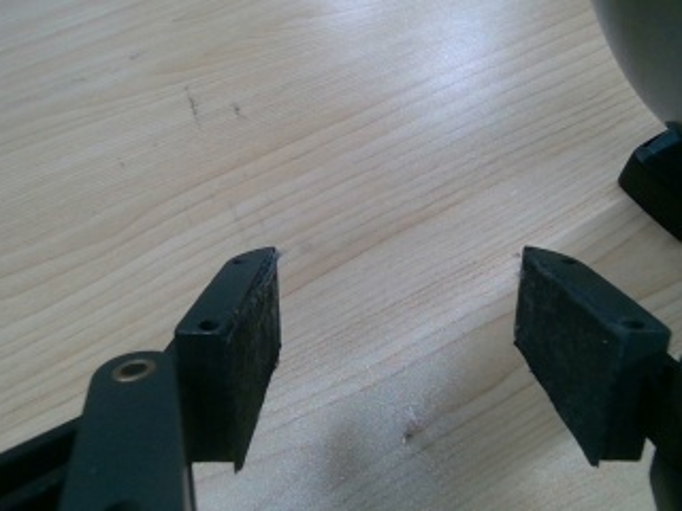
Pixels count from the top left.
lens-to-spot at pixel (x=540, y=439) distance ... 13.3cm.
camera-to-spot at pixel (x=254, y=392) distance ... 8.6cm.
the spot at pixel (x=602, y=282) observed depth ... 8.4cm.
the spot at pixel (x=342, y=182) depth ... 20.2cm.
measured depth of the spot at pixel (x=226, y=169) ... 21.8cm.
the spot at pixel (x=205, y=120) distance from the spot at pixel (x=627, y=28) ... 19.8cm.
